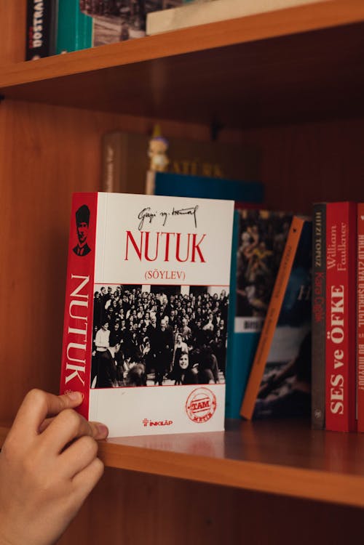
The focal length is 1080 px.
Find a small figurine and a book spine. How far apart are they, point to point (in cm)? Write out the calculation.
Small figurine: at (158, 152), depth ~ 114.0 cm
Book spine: at (341, 317), depth ~ 97.1 cm
Offset across the image ~ 23.7 cm
Depth offset = 114.0 - 97.1 = 16.9 cm
Straight-line distance = sqrt(offset across the image**2 + depth offset**2) = sqrt(23.7**2 + 16.9**2) = 29.1 cm
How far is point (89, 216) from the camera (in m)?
0.924
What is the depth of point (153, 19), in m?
0.953
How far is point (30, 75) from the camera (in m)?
0.967
